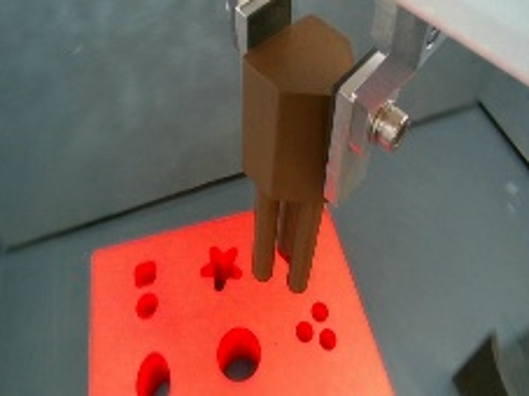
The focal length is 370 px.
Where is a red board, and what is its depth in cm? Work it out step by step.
Location: (215, 387)
Edge pixels: (89, 362), (381, 362)
Span in the image = 381 − 89 = 292 px
Physical span ≈ 23.6 cm
Depth = focal length × physical span / span in the image = 370 × 23.6 / 292 = 29.9 cm
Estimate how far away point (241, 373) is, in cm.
32.8
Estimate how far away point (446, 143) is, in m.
0.505
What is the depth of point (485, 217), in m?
0.444
